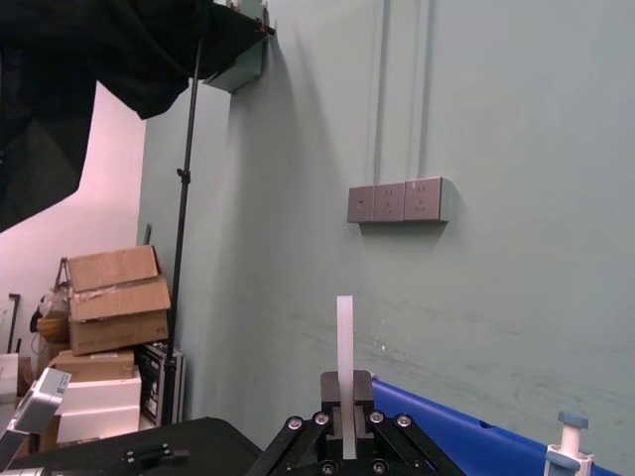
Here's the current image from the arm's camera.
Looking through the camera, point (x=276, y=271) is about 49.0 inches away.
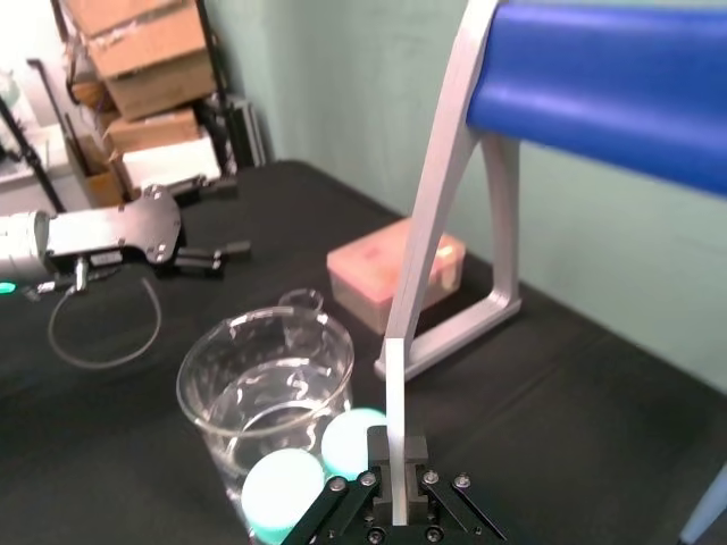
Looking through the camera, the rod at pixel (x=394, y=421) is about 6.4 inches away.
